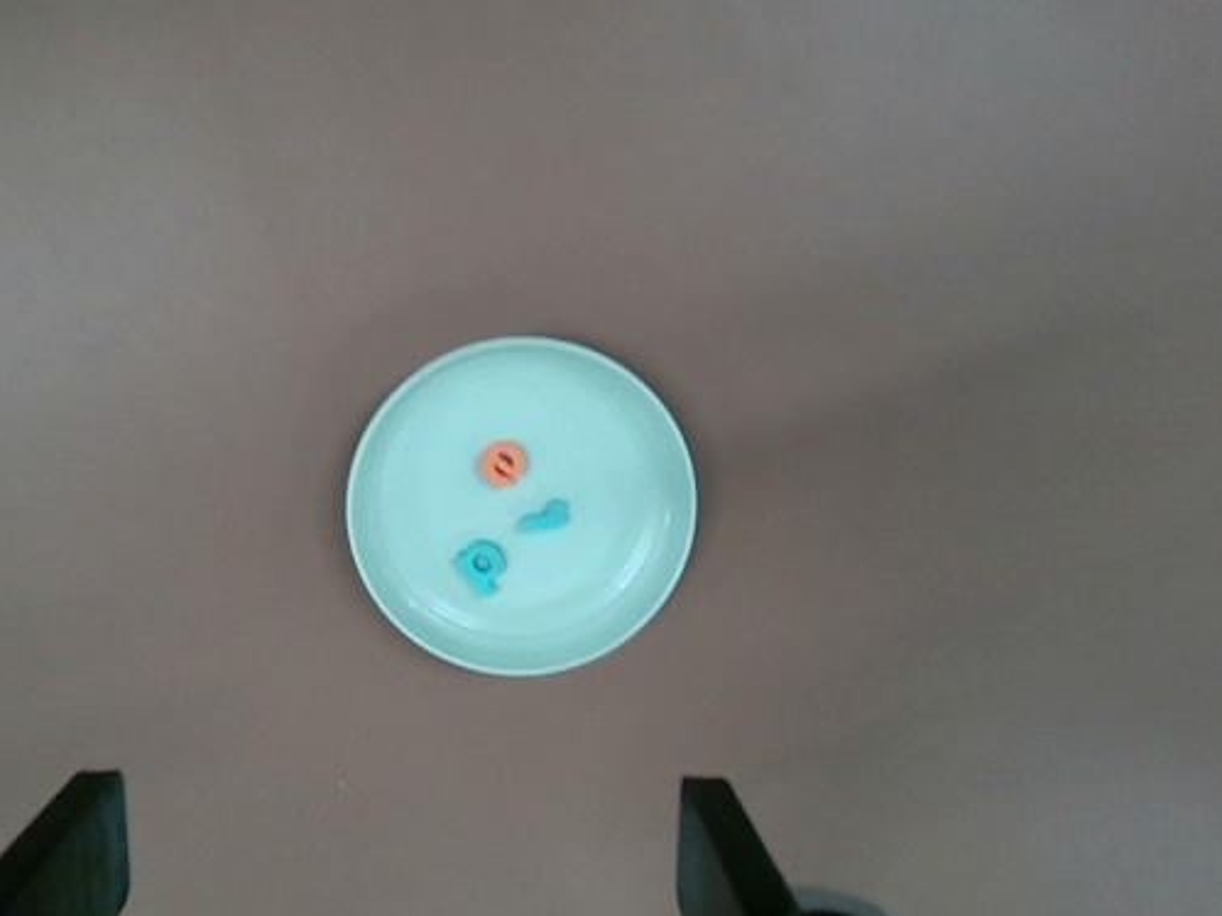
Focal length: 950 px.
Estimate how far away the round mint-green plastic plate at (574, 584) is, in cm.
54.1
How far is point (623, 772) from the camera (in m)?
0.60
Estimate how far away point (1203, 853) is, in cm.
61.3
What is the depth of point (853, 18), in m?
0.51
